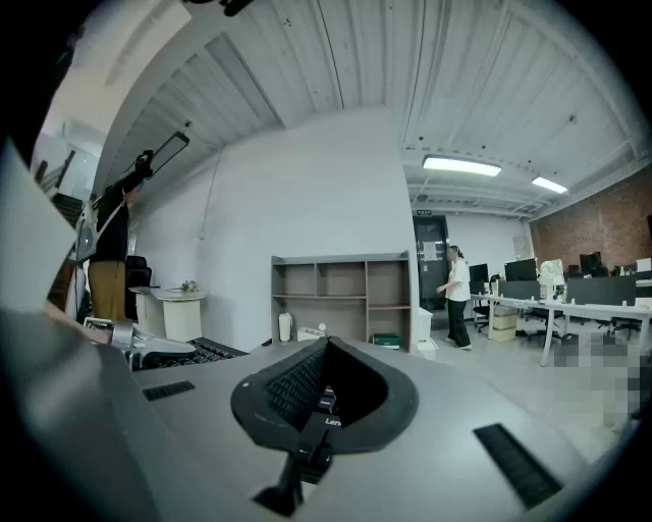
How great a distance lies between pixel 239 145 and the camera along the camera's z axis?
1.543 metres

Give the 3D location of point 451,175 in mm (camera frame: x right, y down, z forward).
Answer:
(2201, -1501, 2080)

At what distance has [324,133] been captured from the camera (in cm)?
125.7

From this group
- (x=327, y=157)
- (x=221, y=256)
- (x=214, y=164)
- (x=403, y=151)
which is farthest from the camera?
(x=403, y=151)

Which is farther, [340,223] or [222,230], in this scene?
[222,230]

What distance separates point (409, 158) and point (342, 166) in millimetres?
1338

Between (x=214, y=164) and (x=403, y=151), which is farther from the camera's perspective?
(x=403, y=151)

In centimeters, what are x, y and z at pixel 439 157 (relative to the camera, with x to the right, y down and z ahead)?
(128.4, -118.1, 133.5)

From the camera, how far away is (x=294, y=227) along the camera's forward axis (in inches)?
46.26

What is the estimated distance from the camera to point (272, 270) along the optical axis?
101.7cm

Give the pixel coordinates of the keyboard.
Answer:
(209, 353)

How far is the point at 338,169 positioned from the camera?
116.3cm

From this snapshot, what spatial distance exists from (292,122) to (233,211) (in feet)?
3.764

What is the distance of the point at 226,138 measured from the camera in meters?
1.562

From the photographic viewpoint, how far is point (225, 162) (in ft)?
5.083

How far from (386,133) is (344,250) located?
1.180 m

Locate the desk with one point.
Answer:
[340, 300]

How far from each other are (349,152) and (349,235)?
0.762 metres

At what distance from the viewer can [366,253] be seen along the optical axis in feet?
3.376
